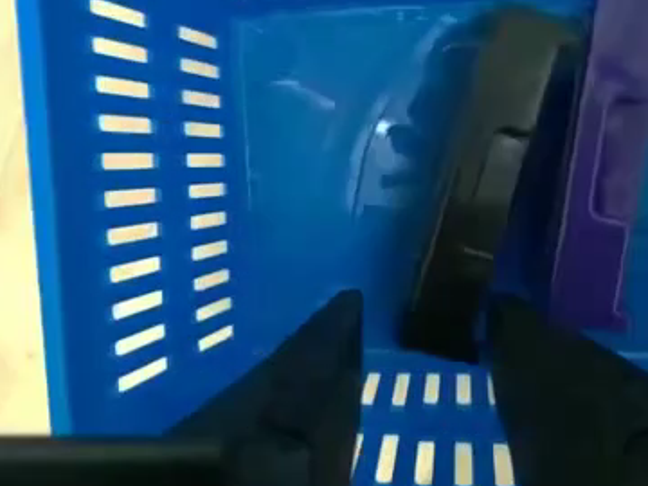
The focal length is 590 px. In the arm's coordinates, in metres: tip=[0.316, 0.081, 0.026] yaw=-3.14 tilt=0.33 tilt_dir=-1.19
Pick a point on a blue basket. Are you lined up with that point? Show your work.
Blue basket: pixel (242, 6)
Going straight down, the gripper lands at: (423, 306)
Gap right in the image ≈ -0.043 m
Gap up in the image ≈ 0.066 m
Image right, in the arm's axes = (cos(yaw), sin(yaw)) = (cos(-3.14), sin(-3.14)) = (-1.000, -0.002)
Image up, in the arm's axes = (-sin(yaw), cos(yaw)) = (0.002, -1.000)
Move = gap right × image right + gap up × image up = -0.043 × (-1.000, -0.002) + 0.066 × (0.002, -1.000) = (0.043, -0.066) m
Goal = tip + move = (0.316, 0.081) + (0.043, -0.066) = (0.359, 0.015) m
Length of the move = √(0.043² + (-0.066)²) = 0.079 m
Lined up (within 0.02 m)? 0.079 ≥ 0.02, so no
